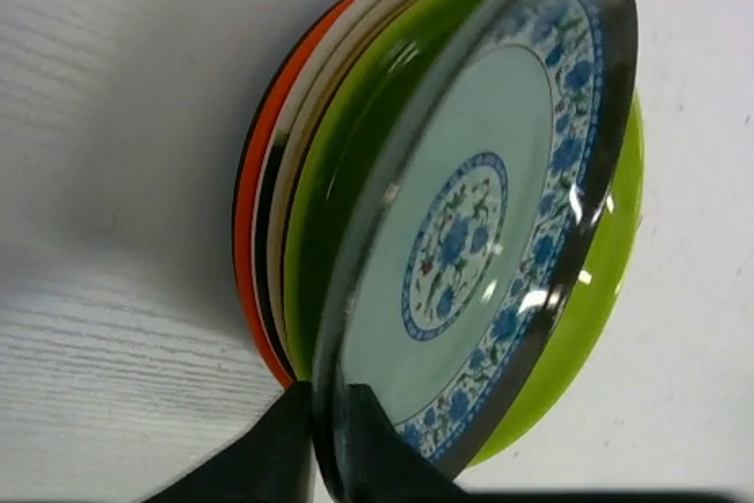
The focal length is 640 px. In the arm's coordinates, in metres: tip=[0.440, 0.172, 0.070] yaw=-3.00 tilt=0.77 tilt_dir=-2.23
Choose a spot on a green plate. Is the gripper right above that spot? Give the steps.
Green plate: pixel (379, 84)
Where the gripper would land: (270, 354)
Offset right in the image ~ 0.023 m
Offset up in the image ~ 0.068 m
Image right, in the arm's axes = (cos(yaw), sin(yaw)) = (cos(-3.00), sin(-3.00)) = (-0.990, -0.141)
Image up, in the arm's axes = (-sin(yaw), cos(yaw)) = (0.141, -0.990)
Move = offset right * image right + offset up * image up = 0.023 * (-0.990, -0.141) + 0.068 * (0.141, -0.990) = (-0.013, -0.071) m
New position = tip + move = (0.440, 0.172) + (-0.013, -0.071) = (0.427, 0.101) m
Distance to move = sqrt((-0.013)**2 + (-0.071)**2) = 0.072 m
Lined up (within 0.02 m)? 0.072 >= 0.02, so no
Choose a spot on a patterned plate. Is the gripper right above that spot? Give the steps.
Patterned plate: pixel (474, 219)
Where the gripper would land: (270, 354)
Offset right in the image ~ 0.065 m
Offset up in the image ~ 0.030 m
Image right, in the arm's axes = (cos(yaw), sin(yaw)) = (cos(-3.00), sin(-3.00)) = (-0.990, -0.141)
Image up, in the arm's axes = (-sin(yaw), cos(yaw)) = (0.141, -0.990)
Move = offset right * image right + offset up * image up = 0.065 * (-0.990, -0.141) + 0.030 * (0.141, -0.990) = (-0.060, -0.039) m
New position = tip + move = (0.440, 0.172) + (-0.060, -0.039) = (0.380, 0.133) m
Distance to move = sqrt((-0.060)**2 + (-0.039)**2) = 0.072 m
Lined up (within 0.02 m)? 0.072 >= 0.02, so no
